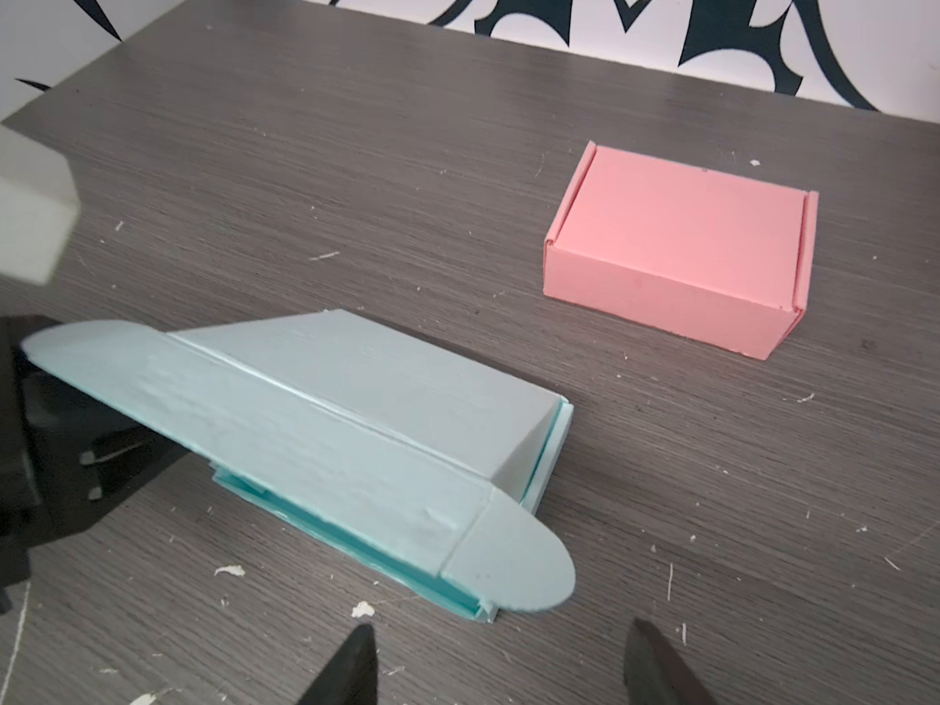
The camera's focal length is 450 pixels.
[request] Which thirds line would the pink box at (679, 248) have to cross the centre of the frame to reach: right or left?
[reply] left
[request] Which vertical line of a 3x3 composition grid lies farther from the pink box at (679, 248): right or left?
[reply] left
